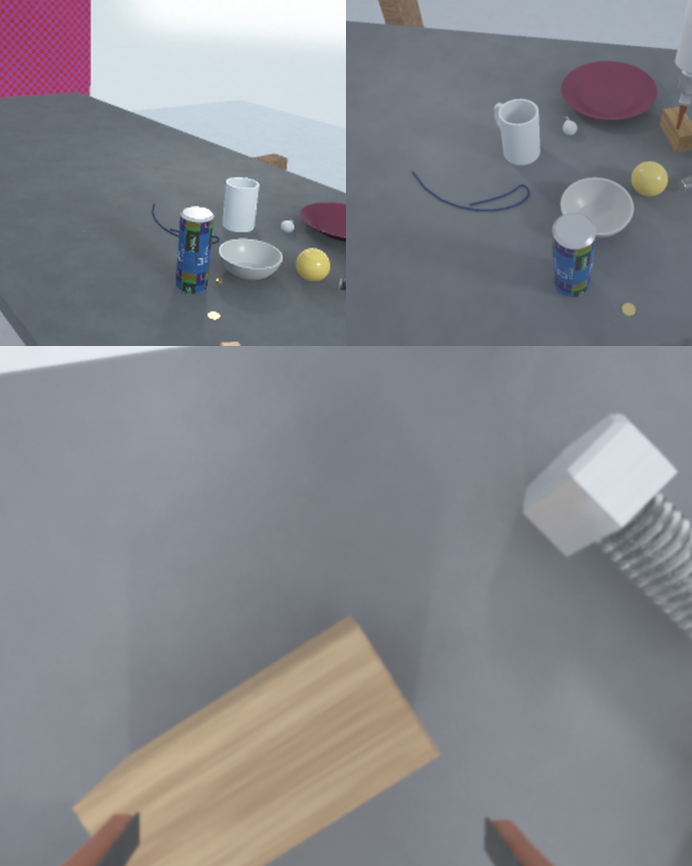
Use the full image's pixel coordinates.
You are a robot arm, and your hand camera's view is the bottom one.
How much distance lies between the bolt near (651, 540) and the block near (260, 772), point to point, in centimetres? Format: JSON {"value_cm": 11.0}
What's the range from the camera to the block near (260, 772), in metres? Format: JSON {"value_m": 0.130}
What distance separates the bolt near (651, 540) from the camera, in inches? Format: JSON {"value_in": 5.8}
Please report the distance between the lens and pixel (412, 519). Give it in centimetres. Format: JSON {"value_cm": 16.9}
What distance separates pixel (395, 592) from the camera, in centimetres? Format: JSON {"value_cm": 17.0}
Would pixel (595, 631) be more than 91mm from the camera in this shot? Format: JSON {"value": true}
